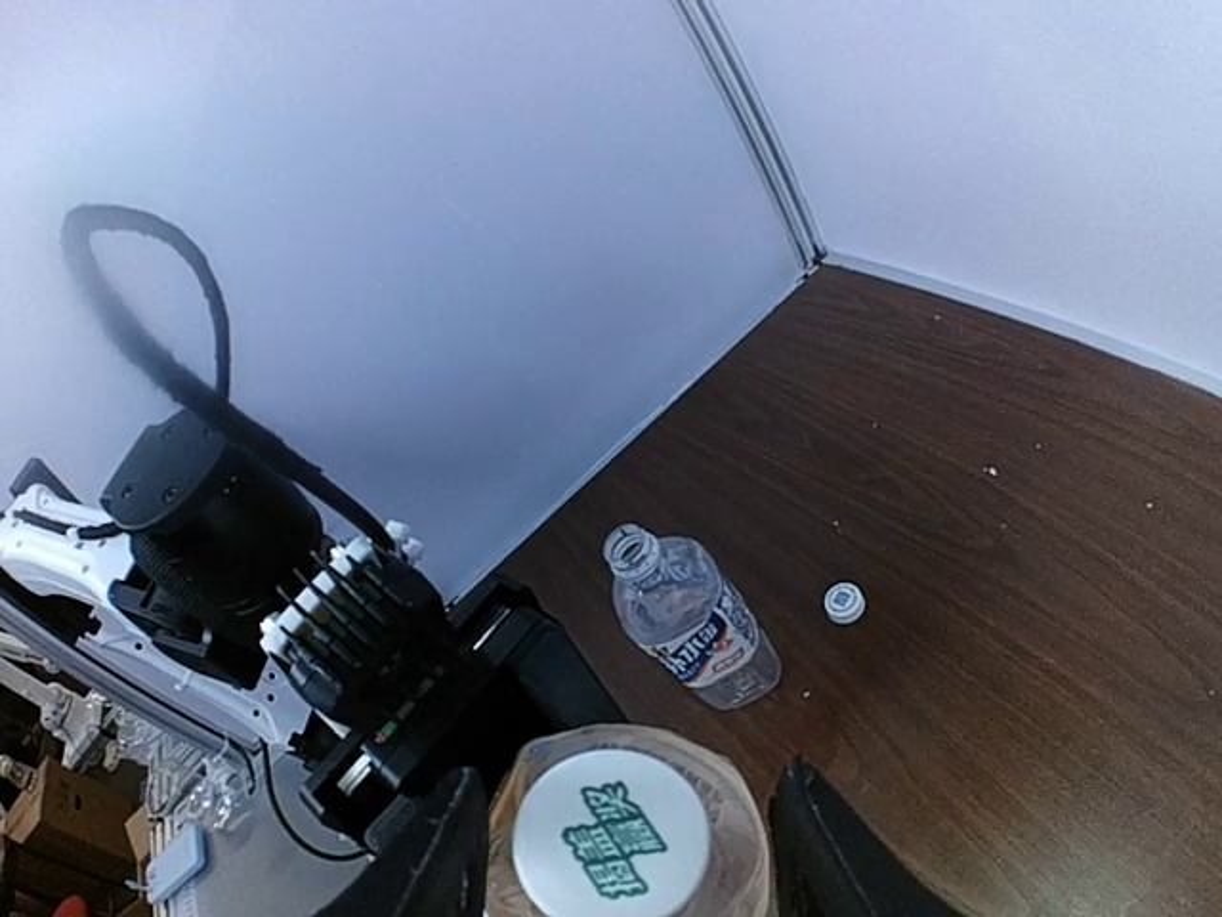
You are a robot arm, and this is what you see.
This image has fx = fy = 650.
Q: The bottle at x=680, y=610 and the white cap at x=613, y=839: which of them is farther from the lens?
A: Checking the bottle at x=680, y=610 against the white cap at x=613, y=839, the farther from the camera turns out to be the bottle.
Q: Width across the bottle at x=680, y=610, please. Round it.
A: To fit around the bottle at x=680, y=610, the fingers should spread 7 cm.
